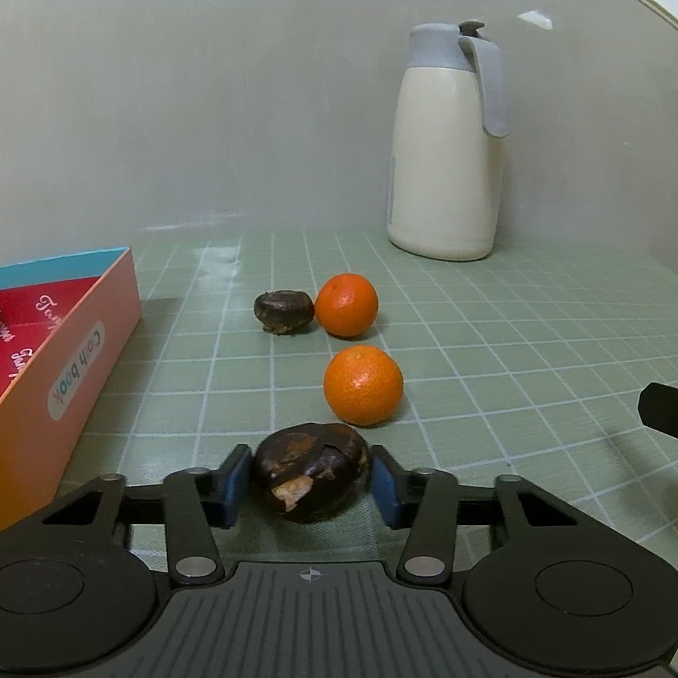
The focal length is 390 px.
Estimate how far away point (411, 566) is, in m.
0.061
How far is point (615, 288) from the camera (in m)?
0.352
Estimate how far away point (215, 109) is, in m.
0.397
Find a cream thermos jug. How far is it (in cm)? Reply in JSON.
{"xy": [447, 167], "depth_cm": 33.0}
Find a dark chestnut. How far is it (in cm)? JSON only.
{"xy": [311, 477], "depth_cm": 12.2}
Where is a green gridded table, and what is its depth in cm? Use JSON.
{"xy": [520, 365], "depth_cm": 22.8}
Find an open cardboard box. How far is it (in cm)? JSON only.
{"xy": [92, 355], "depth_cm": 19.5}
